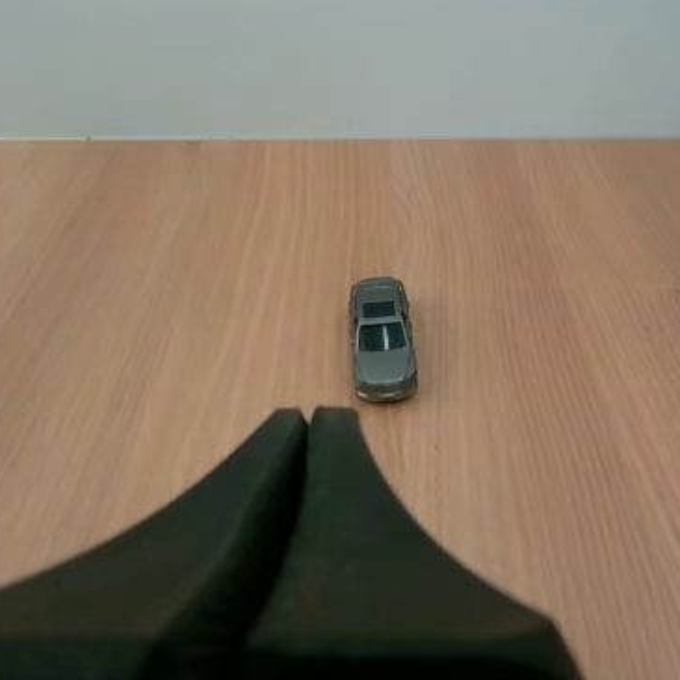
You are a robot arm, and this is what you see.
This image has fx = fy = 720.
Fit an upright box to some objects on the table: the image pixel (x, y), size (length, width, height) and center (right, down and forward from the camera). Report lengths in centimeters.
1. gray toy car: [385, 368], [5.3, 2.5, 2.1], [1.8, 0.2, 30.9] cm

